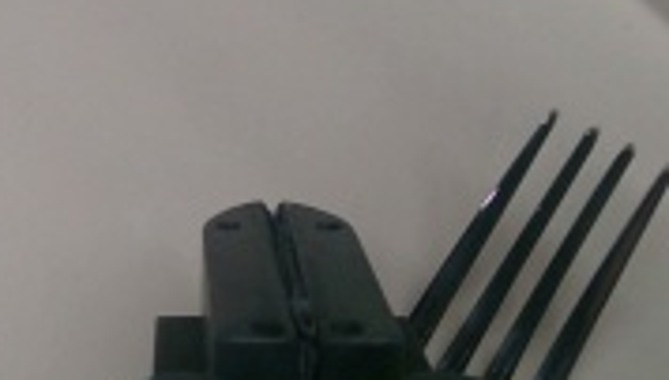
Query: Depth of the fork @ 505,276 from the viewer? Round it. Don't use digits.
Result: Five inches
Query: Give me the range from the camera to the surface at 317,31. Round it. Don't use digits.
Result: Six inches
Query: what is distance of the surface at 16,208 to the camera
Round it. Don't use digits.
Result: Five inches
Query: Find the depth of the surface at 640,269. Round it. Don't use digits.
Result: Five inches
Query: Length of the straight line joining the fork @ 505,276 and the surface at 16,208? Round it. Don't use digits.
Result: Three inches
